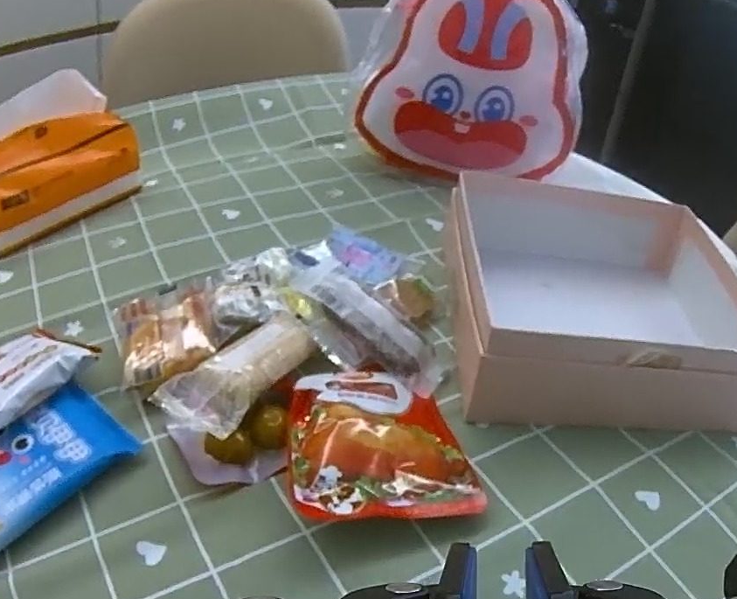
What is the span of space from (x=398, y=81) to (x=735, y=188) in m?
2.00

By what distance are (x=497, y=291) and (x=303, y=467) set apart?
0.23 meters

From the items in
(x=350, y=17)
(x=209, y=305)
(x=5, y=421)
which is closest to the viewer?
(x=5, y=421)

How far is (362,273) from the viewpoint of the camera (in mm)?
472

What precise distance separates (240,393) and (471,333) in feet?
0.45

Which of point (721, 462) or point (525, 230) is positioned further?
point (525, 230)

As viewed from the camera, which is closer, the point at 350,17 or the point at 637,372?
the point at 637,372

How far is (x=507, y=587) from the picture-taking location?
289mm

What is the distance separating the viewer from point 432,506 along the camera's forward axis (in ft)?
1.02

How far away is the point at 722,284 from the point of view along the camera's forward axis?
44.3 centimetres

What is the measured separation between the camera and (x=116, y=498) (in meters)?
0.32

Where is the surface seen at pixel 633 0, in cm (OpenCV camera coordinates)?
(94.8, -119.4, 219.6)

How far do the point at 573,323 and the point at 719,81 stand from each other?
209.5cm

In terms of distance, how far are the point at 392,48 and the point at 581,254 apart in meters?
0.26

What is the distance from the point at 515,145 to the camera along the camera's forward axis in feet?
1.97

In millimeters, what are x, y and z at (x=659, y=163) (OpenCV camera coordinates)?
(1138, -581, 2415)

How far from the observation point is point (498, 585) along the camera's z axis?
0.29 meters

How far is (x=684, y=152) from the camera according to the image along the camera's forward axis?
228.3cm

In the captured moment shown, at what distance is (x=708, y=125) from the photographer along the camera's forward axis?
2147 millimetres

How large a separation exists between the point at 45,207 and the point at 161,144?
0.18 meters

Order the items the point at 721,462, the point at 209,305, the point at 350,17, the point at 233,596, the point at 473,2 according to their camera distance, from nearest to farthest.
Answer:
the point at 233,596
the point at 721,462
the point at 209,305
the point at 473,2
the point at 350,17

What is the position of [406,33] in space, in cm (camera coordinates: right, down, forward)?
(2.7, -24.8, 57.5)

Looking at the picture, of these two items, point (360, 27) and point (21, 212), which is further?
point (360, 27)
